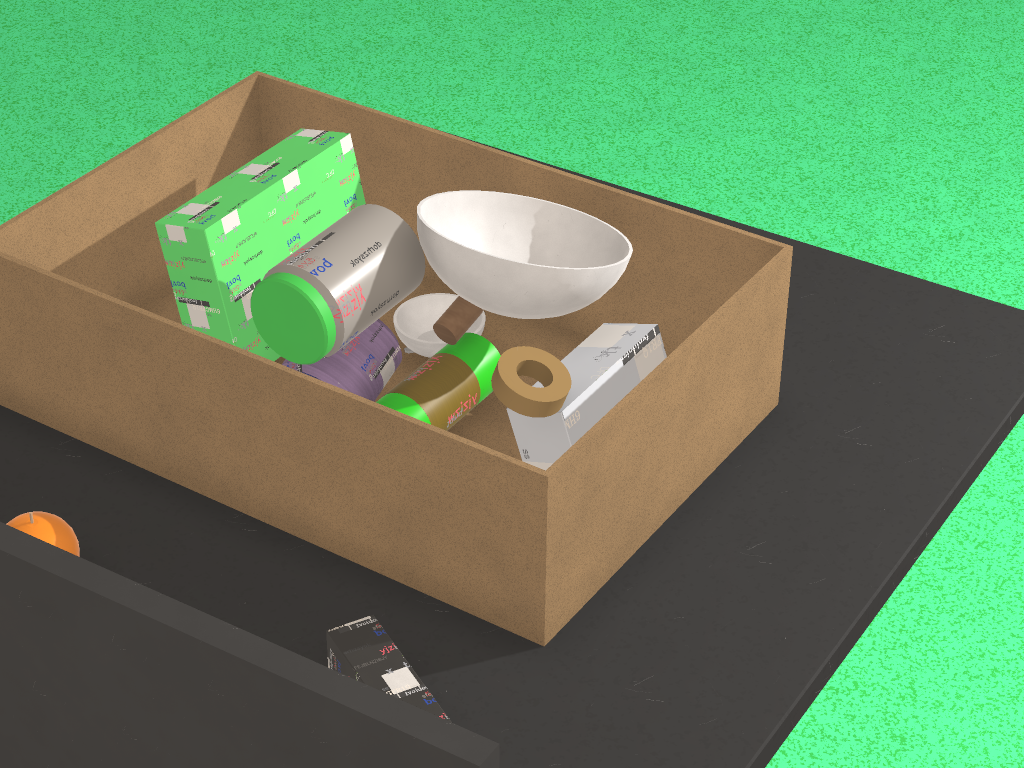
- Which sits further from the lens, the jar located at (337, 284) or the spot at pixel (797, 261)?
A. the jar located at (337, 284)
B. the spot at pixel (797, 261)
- B.
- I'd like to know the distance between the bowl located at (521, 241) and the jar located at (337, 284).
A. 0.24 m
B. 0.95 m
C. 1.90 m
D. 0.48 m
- A.
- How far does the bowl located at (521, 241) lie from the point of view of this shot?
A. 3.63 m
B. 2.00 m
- B.
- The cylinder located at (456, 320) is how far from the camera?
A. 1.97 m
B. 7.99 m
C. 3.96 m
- A.
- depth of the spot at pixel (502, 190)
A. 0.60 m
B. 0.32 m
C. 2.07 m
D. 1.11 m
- C.
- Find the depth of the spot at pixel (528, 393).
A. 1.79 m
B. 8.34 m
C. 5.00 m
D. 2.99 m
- A.
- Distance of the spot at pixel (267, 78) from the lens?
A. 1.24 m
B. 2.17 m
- B.
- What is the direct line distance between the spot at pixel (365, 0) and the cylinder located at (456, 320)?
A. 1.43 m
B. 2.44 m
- B.
